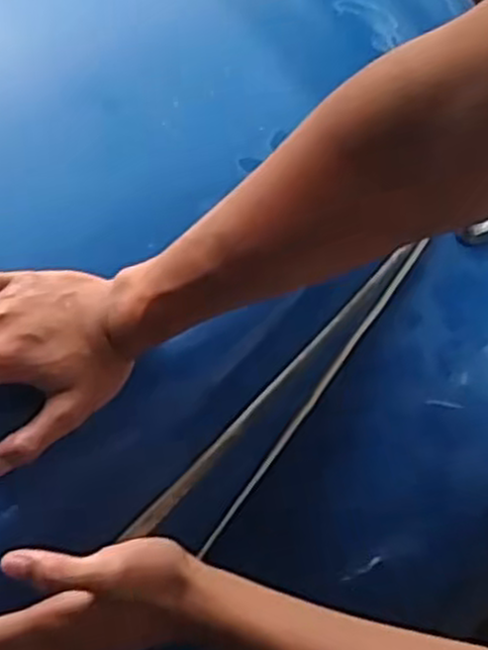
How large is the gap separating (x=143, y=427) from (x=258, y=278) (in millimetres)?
217

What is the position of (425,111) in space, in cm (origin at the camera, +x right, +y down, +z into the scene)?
(6.9, -8.2, 30.0)

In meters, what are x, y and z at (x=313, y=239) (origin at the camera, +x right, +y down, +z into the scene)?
(0.032, -0.040, 0.371)

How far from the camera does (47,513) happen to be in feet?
1.774

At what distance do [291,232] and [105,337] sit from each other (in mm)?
163

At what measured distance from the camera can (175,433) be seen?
0.588m

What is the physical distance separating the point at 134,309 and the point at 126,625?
0.588 ft

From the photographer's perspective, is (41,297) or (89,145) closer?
(41,297)

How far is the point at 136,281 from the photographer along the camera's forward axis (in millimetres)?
470

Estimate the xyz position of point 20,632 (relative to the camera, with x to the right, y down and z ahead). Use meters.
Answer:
(-0.126, 0.172, 0.454)

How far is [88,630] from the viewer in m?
0.459

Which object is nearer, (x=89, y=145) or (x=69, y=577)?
(x=69, y=577)

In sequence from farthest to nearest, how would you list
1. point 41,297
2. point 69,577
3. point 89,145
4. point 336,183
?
point 89,145
point 41,297
point 69,577
point 336,183

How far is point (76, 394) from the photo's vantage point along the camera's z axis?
1.559 ft

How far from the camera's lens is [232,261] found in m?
0.400

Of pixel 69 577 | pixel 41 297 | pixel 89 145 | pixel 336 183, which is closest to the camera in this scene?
pixel 336 183

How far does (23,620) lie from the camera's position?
45.6 cm

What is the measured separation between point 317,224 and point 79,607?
0.254 meters

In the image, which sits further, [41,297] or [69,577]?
[41,297]

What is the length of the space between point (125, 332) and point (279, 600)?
0.177 m

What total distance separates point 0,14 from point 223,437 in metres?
0.486

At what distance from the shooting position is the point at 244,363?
60.6 centimetres

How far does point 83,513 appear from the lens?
0.552 meters
